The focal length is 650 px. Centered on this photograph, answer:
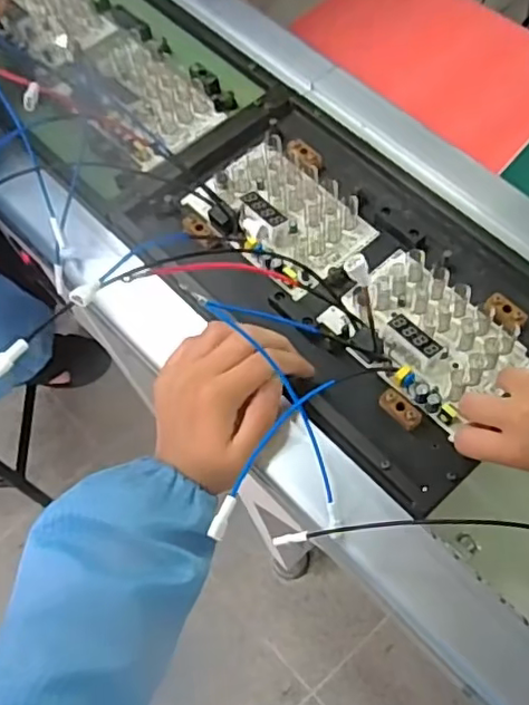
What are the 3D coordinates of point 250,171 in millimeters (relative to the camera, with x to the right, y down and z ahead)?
(-8, -143, 556)

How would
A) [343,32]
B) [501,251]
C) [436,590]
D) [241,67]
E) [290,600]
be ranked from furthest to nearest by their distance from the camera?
1. [290,600]
2. [343,32]
3. [241,67]
4. [501,251]
5. [436,590]

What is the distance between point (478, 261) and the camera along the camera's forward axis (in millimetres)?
493

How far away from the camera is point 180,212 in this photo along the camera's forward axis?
21.56 inches

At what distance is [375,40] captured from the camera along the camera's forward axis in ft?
2.506

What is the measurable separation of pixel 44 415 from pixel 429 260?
1.054m

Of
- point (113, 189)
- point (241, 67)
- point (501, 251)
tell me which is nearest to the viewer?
point (501, 251)

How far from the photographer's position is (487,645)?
35.4cm

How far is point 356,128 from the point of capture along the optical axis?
1.874 ft

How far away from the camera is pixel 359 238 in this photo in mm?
518

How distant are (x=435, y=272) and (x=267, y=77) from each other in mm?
253

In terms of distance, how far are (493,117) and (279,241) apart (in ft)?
1.039

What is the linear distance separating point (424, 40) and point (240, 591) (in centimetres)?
89.5

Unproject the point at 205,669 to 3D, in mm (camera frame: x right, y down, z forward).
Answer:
(-101, 556, 1093)

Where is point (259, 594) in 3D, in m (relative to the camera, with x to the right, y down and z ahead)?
(-0.008, 0.437, 1.132)

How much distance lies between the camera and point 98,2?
68.2 centimetres

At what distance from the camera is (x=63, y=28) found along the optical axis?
68.5 cm

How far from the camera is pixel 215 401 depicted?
0.409 meters

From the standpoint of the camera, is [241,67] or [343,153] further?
[241,67]

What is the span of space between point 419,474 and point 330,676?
0.776 metres

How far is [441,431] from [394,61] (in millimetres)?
496

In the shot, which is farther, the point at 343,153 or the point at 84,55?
the point at 84,55

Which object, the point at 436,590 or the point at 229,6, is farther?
the point at 229,6
